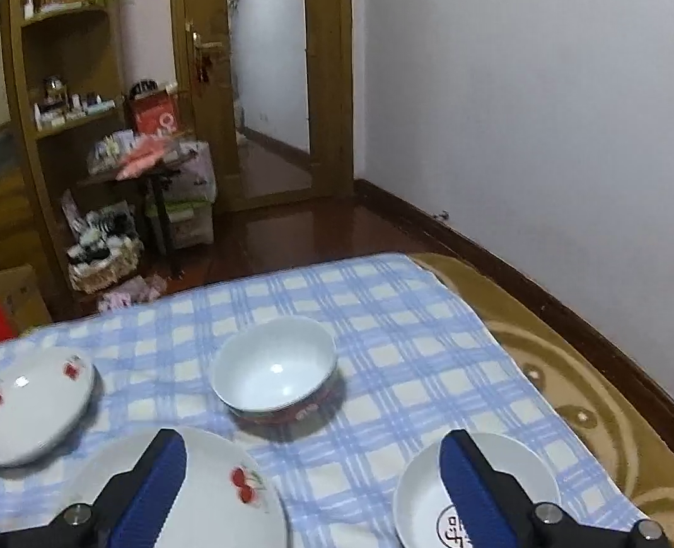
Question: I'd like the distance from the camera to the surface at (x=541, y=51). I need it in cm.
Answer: ~95.7 cm.

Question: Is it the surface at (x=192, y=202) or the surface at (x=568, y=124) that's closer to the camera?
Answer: The surface at (x=568, y=124).

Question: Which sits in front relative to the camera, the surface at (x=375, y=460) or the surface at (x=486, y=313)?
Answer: The surface at (x=375, y=460).

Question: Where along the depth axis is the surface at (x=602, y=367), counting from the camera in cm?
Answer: ~97.1 cm.

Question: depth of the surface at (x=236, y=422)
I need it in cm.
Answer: ~31.9 cm.

